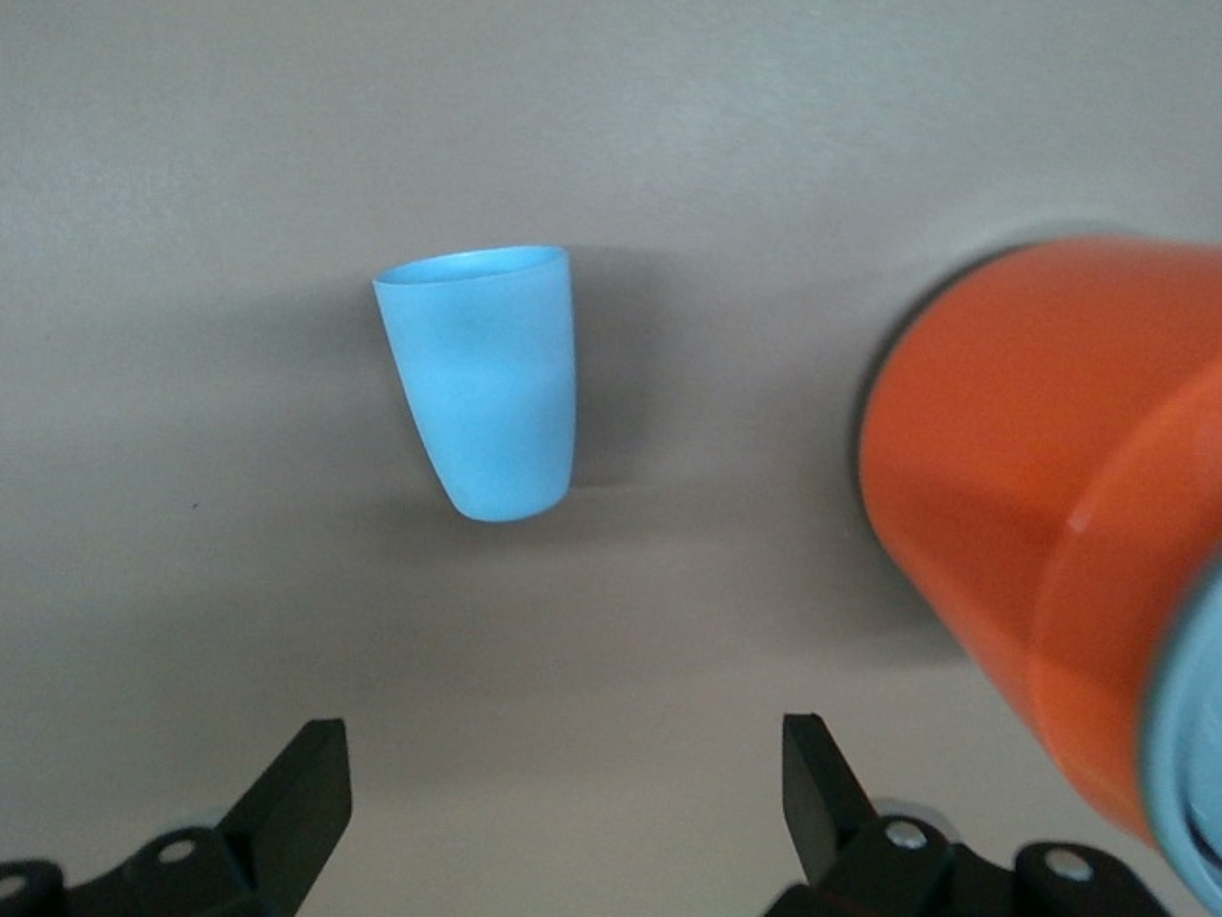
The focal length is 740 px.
Input: Find the true width of the light-blue cup.
Options: 4.6 centimeters | 6.7 centimeters | 9.9 centimeters
Output: 6.7 centimeters
Input: What's the depth of the light-blue cup in this frame?
Options: 14.0 centimeters | 27.0 centimeters
Output: 27.0 centimeters
Input: What's the span of the light-blue cup along its longest direction?
Options: 23.4 centimeters | 11.8 centimeters
Output: 11.8 centimeters
